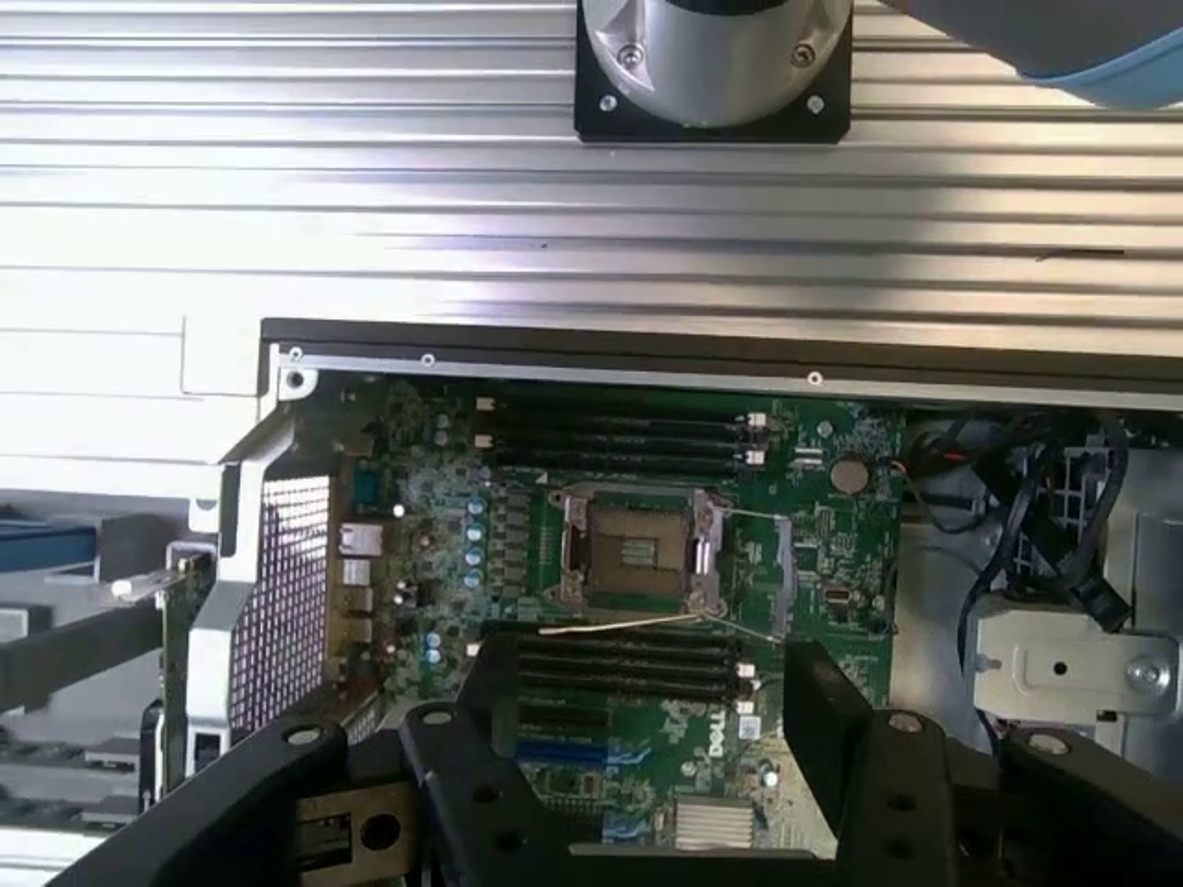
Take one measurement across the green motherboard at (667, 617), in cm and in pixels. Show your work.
Actual span ~ 28.8 cm
Edge pixels: (371, 601), (891, 630)
Apparent span = sqrt((891 - 371)**2 + (630 - 601)**2) = 521 px
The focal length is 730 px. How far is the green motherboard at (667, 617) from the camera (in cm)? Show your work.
Depth = focal length * actual span / apparent span = 730 * 28.8 / 521 = 40.4 cm
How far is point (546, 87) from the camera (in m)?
0.44
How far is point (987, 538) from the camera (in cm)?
40.7
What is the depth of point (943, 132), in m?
0.42
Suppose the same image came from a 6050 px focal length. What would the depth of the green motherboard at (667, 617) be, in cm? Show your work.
Depth = focal length * actual span / apparent span = 6050 * 28.8 / 521 = 334.4 cm
